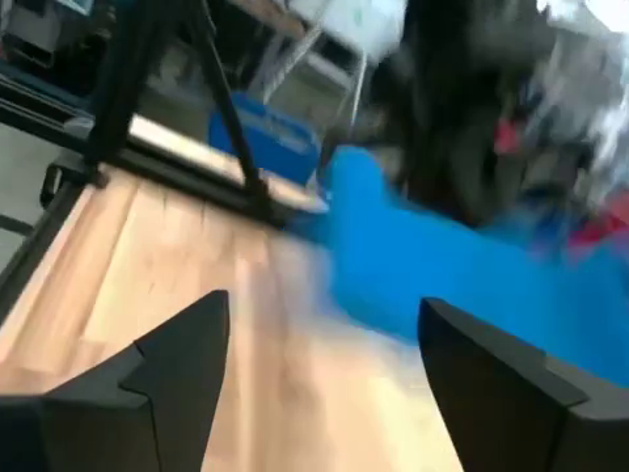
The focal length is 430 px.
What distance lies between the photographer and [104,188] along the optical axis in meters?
0.469

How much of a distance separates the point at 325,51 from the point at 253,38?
1.856m

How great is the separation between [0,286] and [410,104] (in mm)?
327

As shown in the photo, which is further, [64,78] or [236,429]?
[64,78]

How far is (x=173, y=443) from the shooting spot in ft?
0.219

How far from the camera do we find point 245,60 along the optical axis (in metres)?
2.710

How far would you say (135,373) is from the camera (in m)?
0.062

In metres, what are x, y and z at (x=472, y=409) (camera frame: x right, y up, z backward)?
(0.030, -0.033, -0.082)

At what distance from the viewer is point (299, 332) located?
1.518ft

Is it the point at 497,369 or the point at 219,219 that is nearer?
the point at 497,369

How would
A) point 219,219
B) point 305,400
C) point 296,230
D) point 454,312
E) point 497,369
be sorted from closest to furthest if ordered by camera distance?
point 497,369 → point 454,312 → point 305,400 → point 219,219 → point 296,230

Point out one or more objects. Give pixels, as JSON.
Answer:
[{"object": "bandage", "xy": [442, 281]}]

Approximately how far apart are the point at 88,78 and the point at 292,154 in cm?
118.2

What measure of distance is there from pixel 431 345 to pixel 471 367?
15 millimetres

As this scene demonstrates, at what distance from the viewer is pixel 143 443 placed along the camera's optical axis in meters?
0.055

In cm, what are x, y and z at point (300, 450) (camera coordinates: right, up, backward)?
(-1.2, -17.5, -34.4)

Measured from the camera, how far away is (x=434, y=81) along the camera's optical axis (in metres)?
0.278

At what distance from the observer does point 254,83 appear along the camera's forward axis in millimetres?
2766
